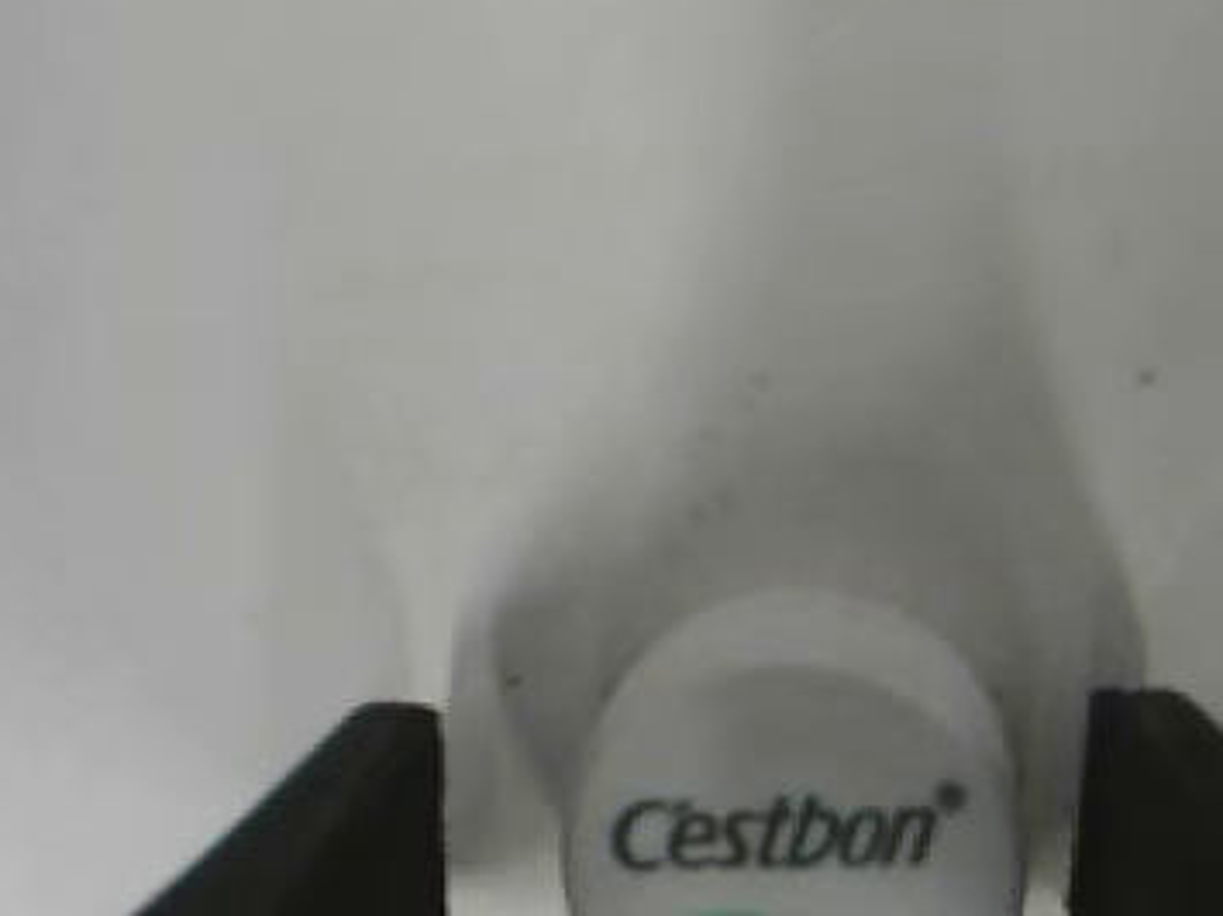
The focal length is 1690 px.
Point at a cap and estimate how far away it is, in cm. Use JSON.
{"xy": [783, 876], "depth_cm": 10.0}
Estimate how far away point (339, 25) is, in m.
0.125
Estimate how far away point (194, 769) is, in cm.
14.3
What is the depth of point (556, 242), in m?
0.128
